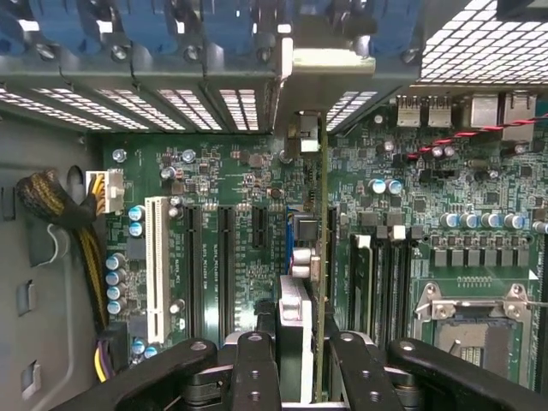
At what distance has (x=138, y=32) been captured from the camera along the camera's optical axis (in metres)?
0.083

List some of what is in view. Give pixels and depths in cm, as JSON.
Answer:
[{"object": "empty metal-framed processor socket", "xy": [475, 325], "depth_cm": 21.0}, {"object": "gpu", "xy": [322, 257], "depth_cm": 12.1}, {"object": "green motherboard", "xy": [240, 214], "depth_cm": 20.4}]

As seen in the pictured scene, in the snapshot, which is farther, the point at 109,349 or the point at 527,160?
the point at 527,160

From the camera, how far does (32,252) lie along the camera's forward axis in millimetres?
151

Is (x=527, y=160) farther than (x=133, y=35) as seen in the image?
Yes

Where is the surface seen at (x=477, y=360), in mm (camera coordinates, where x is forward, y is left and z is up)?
(212, -130, -96)

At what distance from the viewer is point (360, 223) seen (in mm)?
202

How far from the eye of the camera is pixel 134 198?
0.663ft

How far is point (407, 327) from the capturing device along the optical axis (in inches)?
8.27

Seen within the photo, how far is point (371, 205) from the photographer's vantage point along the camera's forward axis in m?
0.205

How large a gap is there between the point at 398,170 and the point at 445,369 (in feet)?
0.448

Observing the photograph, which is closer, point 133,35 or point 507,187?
point 133,35

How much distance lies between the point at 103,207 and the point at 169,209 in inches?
1.43

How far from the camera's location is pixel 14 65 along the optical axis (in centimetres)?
9.2

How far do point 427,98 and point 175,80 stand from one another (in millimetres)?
146

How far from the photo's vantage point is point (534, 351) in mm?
213

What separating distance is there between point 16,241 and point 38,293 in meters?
0.029

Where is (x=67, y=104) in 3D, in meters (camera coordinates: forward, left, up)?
(0.127, 0.078, 0.040)
